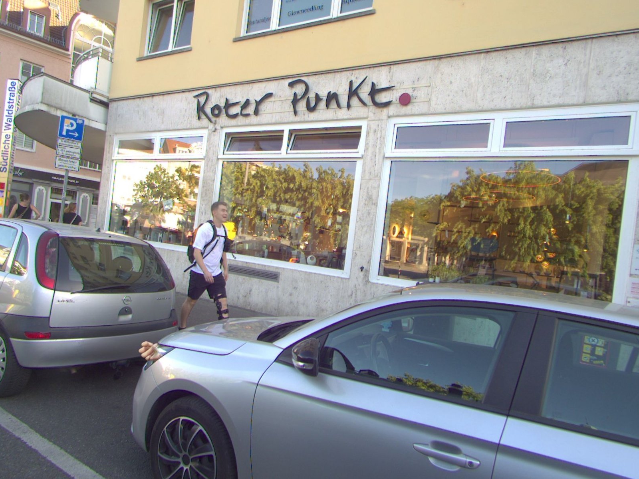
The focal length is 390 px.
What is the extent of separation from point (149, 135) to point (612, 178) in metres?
9.69

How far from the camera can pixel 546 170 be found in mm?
5738

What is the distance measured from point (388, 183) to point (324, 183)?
5.94 metres

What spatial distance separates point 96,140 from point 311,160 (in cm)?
749

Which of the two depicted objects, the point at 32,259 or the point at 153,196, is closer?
the point at 32,259

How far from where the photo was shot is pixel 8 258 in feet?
11.8

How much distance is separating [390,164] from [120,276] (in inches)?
171

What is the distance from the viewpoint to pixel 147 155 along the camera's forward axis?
425 inches

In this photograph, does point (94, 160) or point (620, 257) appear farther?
point (94, 160)

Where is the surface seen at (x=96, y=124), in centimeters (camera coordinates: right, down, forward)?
(-572, -283, 992)

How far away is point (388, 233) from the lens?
6.76 meters

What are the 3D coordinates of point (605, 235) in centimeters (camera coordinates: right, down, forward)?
(528, -7, 757)

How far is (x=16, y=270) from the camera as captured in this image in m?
3.24

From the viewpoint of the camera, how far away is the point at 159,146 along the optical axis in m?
9.14

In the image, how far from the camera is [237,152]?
869 centimetres

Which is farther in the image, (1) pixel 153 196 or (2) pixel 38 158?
(2) pixel 38 158

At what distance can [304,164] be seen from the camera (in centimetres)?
760

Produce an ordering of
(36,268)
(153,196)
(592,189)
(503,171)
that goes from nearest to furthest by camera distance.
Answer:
(36,268) < (503,171) < (592,189) < (153,196)

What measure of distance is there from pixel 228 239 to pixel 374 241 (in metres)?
2.46

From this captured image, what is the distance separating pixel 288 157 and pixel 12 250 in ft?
15.7

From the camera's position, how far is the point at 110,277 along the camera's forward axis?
3.68 meters

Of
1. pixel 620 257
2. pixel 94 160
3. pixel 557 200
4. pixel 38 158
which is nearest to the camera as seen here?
pixel 620 257

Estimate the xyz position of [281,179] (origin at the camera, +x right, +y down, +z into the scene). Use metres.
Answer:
(-1.62, -2.45, 16.80)
